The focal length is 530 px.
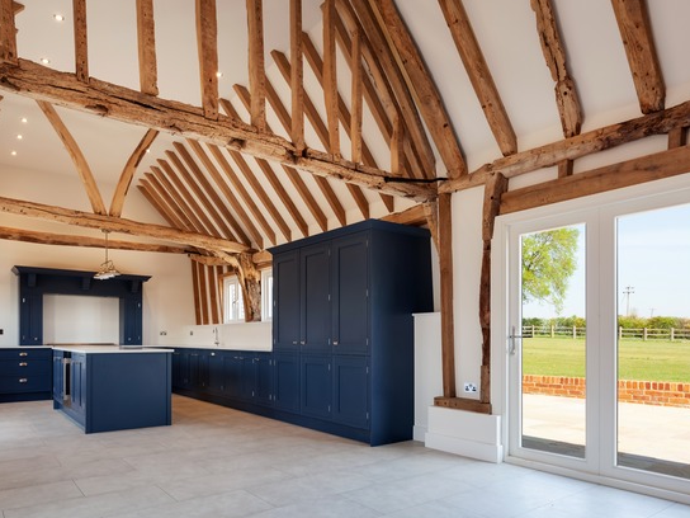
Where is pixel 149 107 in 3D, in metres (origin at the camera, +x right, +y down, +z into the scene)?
(-1.56, -1.20, 4.14)

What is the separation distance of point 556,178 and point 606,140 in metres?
0.57

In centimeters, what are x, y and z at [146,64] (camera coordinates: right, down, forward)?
(-157, -154, 411)

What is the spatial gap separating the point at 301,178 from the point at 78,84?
169 inches

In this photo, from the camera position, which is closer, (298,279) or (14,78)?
(14,78)

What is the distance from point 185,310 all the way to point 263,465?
8038mm

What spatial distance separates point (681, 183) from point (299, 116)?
317cm

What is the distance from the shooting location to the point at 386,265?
5.90 metres

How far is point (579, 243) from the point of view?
4780mm

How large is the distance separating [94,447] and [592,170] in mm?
5462

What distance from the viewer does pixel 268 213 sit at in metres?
9.47

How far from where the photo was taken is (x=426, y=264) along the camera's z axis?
6.27 meters

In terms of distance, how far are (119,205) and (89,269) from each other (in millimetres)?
3569

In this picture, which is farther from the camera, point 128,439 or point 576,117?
point 128,439

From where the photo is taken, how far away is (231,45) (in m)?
6.33

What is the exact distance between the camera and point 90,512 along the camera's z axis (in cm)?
348

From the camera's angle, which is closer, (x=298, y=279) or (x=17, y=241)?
(x=298, y=279)

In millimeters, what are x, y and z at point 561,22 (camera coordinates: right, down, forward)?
(1691, -1860, 4323)

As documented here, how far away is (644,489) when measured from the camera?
414 cm

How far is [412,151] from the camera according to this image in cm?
600

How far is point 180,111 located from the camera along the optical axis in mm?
4287

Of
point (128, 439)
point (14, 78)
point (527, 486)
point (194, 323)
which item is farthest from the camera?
point (194, 323)

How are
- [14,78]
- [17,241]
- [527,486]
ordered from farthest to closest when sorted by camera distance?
[17,241] > [527,486] > [14,78]
